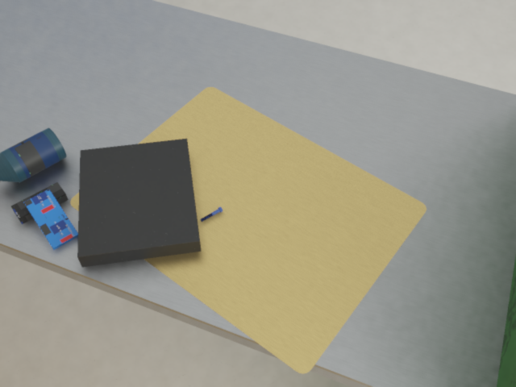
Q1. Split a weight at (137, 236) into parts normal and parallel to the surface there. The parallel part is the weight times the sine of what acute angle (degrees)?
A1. 0 degrees

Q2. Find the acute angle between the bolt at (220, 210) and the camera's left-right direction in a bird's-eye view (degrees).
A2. 36 degrees

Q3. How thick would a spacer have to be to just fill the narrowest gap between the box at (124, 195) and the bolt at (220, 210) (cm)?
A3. 0.5 cm

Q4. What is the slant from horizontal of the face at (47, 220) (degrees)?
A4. 13 degrees

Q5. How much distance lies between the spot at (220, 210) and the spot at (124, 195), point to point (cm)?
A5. 16.8 cm

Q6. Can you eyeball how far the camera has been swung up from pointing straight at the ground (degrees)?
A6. 37 degrees

